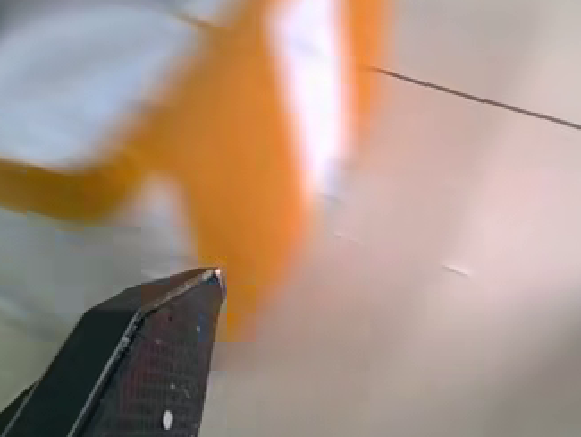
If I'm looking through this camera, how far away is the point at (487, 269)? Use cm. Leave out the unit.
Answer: 19.1
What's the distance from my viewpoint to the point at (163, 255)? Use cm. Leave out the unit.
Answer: 14.2
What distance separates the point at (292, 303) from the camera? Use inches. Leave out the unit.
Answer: 7.6
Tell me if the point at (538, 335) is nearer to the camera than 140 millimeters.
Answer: no
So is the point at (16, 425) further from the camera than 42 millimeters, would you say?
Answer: yes
